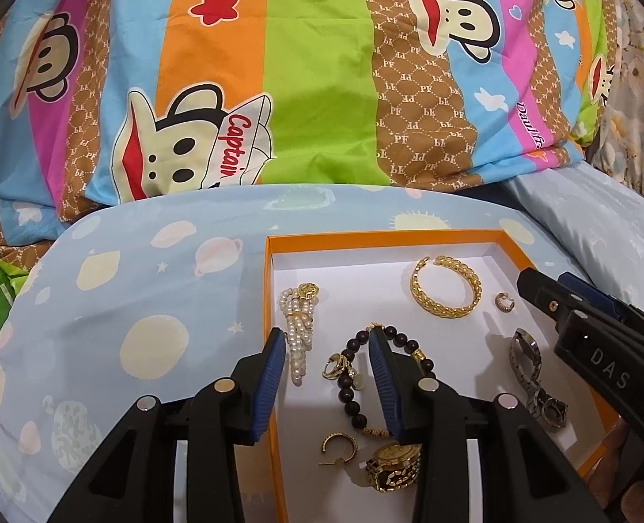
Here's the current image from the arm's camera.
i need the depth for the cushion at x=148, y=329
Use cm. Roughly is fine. Approx. 15 cm
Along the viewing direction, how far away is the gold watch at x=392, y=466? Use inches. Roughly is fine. Approx. 4 in
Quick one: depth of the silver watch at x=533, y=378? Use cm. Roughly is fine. Approx. 12 cm
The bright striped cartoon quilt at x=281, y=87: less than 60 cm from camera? Yes
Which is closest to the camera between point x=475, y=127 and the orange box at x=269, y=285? The orange box at x=269, y=285
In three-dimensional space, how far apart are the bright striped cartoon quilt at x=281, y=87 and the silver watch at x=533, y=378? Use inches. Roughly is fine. Approx. 15 in
